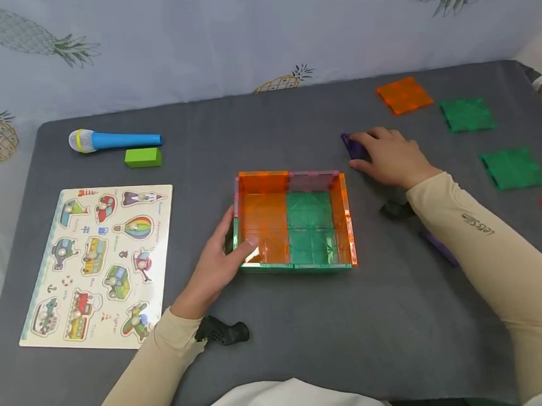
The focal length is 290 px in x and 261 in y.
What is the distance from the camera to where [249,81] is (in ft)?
1.922

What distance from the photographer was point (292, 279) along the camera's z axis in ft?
1.539

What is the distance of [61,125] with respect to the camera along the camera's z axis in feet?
1.913

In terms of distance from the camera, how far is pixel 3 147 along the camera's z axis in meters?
0.568

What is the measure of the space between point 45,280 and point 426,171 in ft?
2.044

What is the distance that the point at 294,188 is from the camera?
0.516 m

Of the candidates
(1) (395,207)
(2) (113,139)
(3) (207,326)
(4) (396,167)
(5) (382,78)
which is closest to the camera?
(3) (207,326)

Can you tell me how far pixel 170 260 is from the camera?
472 mm

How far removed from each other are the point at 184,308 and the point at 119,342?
0.521ft

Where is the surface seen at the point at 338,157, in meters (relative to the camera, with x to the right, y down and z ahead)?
(0.122, -0.093, 0.548)

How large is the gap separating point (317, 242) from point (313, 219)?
0.043 metres

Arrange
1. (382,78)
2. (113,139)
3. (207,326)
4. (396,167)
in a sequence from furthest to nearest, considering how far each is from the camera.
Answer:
(382,78)
(113,139)
(396,167)
(207,326)

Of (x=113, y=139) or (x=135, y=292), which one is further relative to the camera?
(x=113, y=139)

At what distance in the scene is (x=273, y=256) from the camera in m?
0.473

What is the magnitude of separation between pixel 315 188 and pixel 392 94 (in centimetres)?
27.5

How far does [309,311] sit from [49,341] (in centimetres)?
40.4

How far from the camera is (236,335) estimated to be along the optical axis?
1.254 feet

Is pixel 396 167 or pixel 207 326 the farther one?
pixel 396 167

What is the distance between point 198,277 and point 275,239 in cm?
15.9

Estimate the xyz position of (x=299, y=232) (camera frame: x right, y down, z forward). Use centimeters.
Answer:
(4.6, 5.4, 49.3)

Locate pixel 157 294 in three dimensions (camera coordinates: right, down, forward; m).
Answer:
(-0.182, 0.163, 0.450)

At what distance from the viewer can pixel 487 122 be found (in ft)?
1.865
